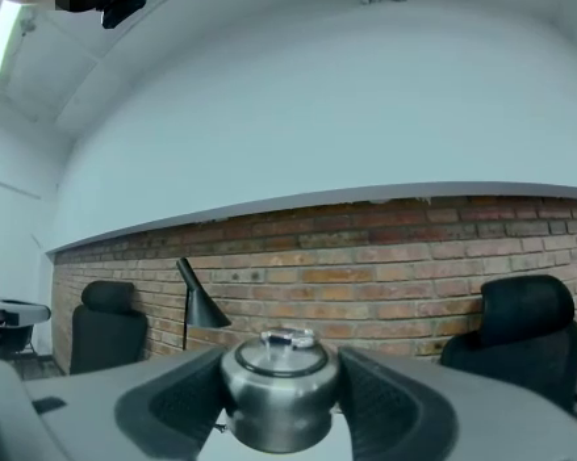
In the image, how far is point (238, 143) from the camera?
72.7cm

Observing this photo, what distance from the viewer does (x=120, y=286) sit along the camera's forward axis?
823mm

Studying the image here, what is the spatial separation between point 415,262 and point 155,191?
3.578 ft

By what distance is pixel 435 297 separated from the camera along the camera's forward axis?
0.51m

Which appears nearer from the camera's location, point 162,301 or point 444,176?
point 444,176

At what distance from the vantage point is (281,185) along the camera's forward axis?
610 mm

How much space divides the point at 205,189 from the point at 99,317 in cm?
92.5

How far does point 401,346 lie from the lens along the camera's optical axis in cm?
49.9

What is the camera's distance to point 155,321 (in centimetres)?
78.8

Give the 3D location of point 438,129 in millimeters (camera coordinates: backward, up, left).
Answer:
(-510, 322, -465)

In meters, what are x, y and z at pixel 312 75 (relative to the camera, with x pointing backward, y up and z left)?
(-0.730, 0.654, -0.104)

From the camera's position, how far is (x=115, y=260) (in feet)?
3.38

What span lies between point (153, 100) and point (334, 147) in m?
1.50

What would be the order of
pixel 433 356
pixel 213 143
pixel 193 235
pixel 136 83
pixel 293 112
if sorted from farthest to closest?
1. pixel 136 83
2. pixel 193 235
3. pixel 213 143
4. pixel 293 112
5. pixel 433 356

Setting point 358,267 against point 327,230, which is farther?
point 327,230

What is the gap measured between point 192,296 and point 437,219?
847 mm

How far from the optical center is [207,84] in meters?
0.97

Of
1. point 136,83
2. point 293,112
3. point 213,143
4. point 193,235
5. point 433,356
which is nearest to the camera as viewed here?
point 433,356

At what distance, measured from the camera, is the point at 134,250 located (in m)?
0.98

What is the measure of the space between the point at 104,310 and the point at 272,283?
37.84 inches

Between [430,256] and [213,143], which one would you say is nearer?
[430,256]

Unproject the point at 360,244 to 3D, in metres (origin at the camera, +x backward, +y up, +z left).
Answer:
(-0.626, -0.045, -0.235)

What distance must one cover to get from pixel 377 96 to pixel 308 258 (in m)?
0.62
